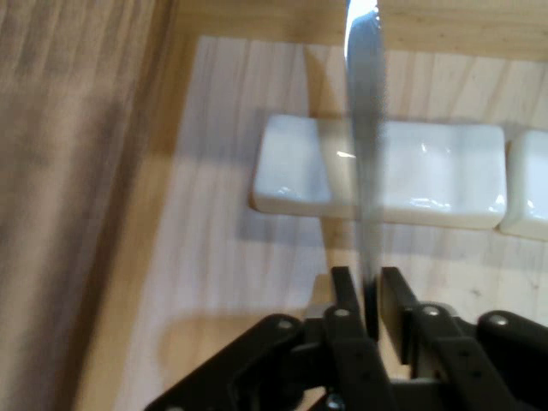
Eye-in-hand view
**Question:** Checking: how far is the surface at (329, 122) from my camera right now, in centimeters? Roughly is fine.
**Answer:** 24 cm

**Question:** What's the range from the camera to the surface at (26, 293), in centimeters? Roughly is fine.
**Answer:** 13 cm

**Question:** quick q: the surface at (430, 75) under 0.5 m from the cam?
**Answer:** yes

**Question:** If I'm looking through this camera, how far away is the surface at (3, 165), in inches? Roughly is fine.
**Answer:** 6 in

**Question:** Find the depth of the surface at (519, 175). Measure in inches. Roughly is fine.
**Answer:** 9 in

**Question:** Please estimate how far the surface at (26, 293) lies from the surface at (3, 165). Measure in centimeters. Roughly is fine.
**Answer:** 4 cm

